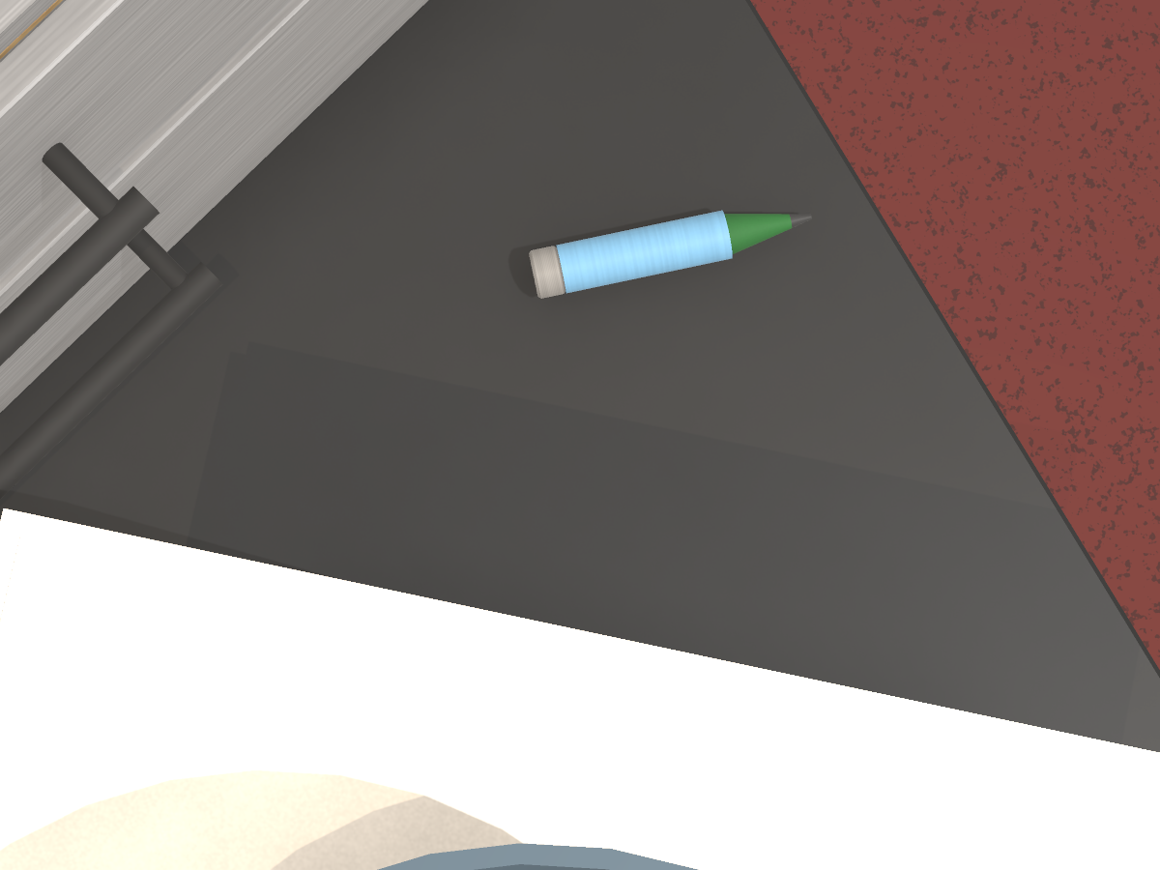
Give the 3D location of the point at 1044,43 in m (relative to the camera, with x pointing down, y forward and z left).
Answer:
(-0.257, 1.561, -0.306)

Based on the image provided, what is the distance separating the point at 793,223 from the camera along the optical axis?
2.846 ft

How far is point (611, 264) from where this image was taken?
0.860 meters

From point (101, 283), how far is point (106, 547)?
455 millimetres

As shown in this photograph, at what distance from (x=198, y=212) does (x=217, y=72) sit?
0.099 meters

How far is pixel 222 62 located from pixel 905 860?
44.4 centimetres

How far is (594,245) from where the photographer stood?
33.92 inches

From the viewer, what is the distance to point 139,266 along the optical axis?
2.802 ft

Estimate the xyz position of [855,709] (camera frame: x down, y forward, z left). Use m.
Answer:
(0.045, 0.391, -0.046)

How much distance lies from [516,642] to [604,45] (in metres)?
0.527

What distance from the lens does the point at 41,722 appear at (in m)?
0.392

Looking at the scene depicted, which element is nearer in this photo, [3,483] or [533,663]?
[533,663]

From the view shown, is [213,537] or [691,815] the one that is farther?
[213,537]

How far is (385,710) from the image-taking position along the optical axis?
0.392m

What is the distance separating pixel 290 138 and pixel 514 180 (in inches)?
3.36

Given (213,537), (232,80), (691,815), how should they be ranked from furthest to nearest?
(213,537)
(232,80)
(691,815)

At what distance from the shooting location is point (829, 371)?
0.872m

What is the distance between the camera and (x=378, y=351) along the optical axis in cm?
87.5

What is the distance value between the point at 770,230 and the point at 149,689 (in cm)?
50.8

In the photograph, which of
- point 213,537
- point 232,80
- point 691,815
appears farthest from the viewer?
point 213,537

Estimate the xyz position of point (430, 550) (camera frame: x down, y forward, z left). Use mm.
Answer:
(42, 866, 55)

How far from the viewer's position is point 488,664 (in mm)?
392
